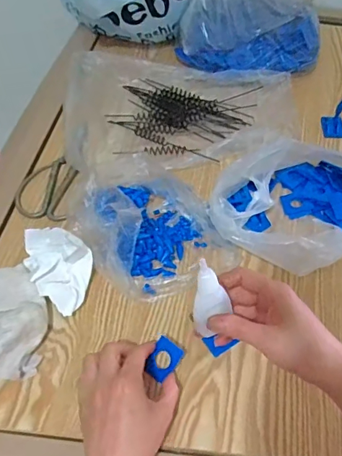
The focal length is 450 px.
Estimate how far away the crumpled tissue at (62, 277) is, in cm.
48.7
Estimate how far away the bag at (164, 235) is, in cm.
53.5
